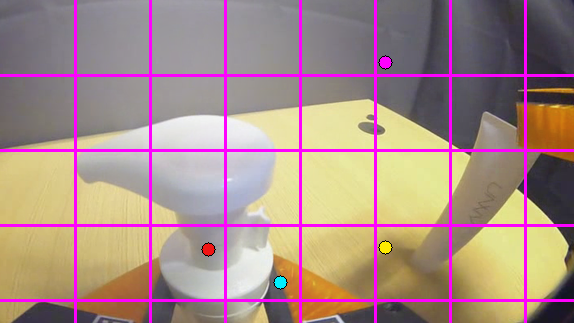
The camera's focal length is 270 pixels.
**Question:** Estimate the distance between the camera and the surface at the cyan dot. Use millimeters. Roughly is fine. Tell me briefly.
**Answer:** Maybe 114 millimeters.

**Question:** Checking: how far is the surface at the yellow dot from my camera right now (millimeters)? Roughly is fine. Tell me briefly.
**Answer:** 264 millimeters from the camera.

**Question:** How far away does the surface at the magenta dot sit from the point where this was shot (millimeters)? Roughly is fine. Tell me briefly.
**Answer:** The depth is 583 millimeters.

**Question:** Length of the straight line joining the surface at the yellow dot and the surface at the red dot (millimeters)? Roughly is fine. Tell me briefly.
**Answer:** Approximately 240 millimeters.

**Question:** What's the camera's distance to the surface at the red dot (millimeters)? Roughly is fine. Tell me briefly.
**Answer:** Estimated at 81 millimeters.

